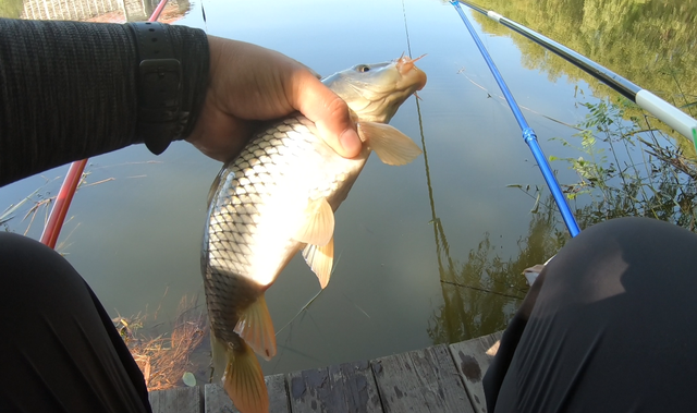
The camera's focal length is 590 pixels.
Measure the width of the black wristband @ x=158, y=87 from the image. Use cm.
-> 2.3 centimetres
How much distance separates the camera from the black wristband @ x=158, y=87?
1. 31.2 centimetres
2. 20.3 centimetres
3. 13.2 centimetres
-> 1
